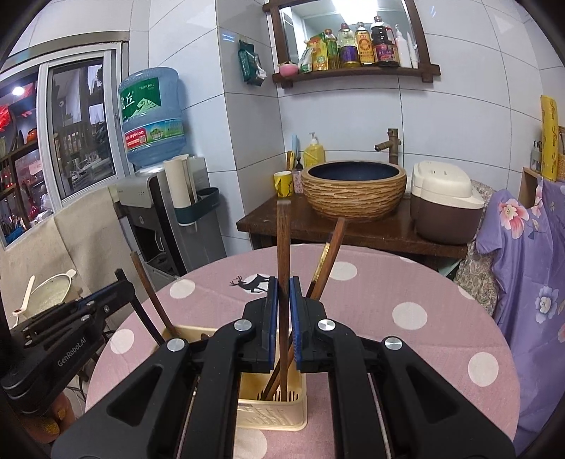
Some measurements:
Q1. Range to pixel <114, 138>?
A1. 71.2cm

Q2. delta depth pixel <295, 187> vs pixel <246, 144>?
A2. 18.2cm

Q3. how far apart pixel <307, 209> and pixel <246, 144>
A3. 34.7cm

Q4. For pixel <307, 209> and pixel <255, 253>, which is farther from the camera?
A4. pixel <307, 209>

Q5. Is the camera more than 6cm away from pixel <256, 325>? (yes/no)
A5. yes

